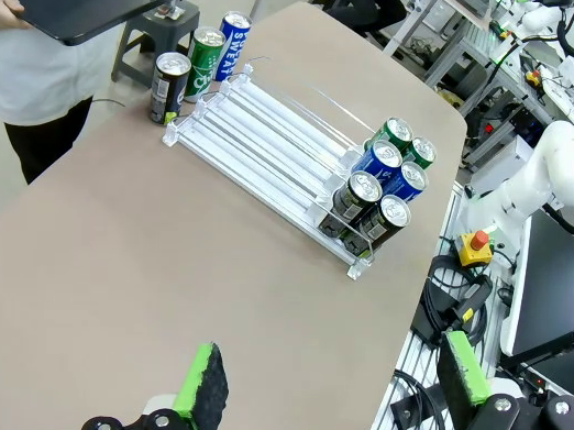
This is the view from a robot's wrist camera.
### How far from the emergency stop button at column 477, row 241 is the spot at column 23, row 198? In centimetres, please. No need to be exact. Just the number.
92

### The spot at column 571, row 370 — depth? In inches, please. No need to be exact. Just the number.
32

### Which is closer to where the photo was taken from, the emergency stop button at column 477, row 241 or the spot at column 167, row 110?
spot at column 167, row 110

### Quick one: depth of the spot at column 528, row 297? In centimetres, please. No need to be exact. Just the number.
91

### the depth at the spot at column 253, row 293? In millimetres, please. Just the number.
540

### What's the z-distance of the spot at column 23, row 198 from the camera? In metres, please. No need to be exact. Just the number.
0.47

